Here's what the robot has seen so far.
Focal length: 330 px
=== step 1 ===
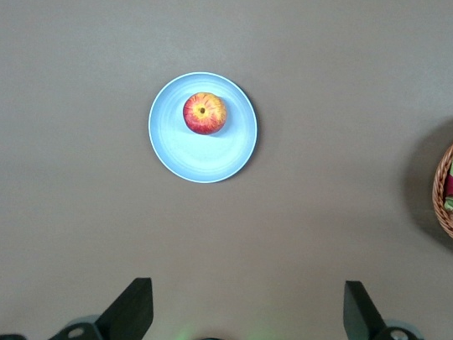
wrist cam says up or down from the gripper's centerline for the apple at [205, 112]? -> up
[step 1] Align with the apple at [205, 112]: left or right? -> left
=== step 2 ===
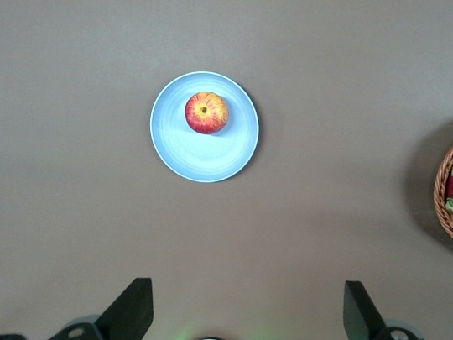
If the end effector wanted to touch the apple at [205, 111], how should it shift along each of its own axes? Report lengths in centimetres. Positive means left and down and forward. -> 9.5, -13.5, 38.7
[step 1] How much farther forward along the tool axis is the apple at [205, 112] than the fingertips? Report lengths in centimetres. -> 38.7
